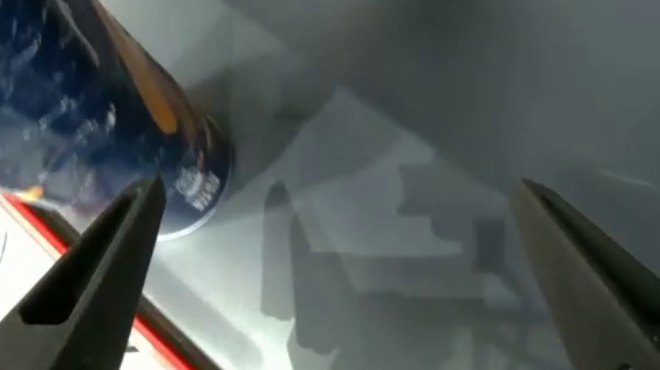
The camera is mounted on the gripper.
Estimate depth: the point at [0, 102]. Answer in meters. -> I'd estimate 0.096 meters.
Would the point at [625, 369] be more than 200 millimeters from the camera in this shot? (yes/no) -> No.
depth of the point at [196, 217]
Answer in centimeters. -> I'd estimate 21.4 centimeters.
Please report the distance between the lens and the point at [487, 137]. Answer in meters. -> About 0.230 meters from the camera.
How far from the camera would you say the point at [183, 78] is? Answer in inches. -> Roughly 9.8 inches from the viewpoint.
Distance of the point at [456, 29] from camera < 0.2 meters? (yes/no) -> No.
